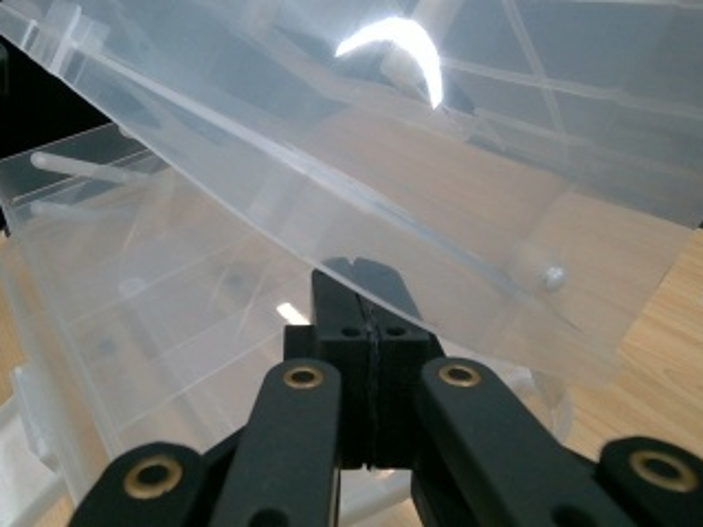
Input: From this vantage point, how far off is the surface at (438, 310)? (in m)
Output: 0.09m.
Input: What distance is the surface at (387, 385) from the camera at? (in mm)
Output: That's 78mm.
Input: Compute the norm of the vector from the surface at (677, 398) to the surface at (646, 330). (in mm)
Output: About 59mm.
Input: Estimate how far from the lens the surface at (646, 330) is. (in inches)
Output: That's 14in.
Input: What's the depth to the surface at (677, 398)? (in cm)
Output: The surface at (677, 398) sits about 32cm away.
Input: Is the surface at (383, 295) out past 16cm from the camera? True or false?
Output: false
